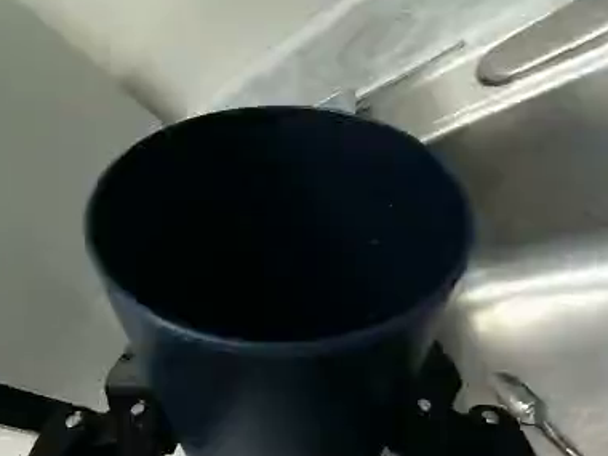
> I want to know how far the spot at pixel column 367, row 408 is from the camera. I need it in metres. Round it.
Around 0.08 m.
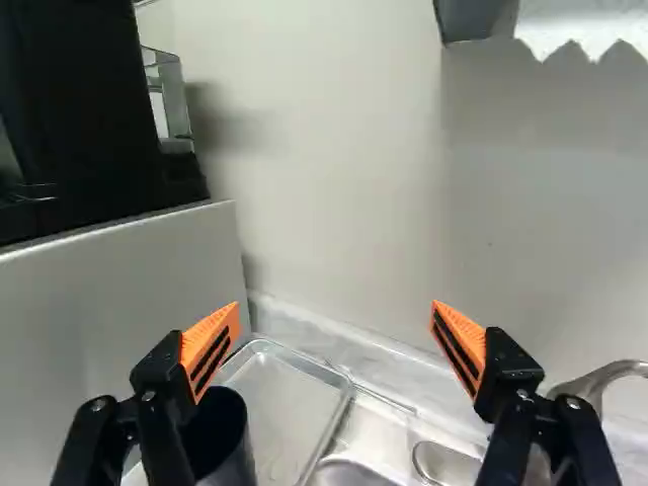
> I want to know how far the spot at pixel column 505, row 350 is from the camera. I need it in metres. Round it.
Around 0.11 m.
